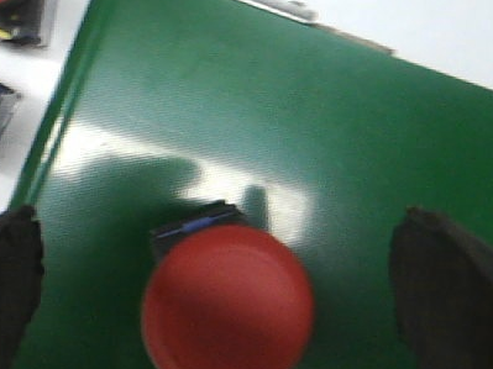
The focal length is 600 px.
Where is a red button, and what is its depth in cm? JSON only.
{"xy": [227, 307], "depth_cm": 13.9}
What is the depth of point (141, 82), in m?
0.21
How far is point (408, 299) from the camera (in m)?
0.11
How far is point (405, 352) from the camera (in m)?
0.21
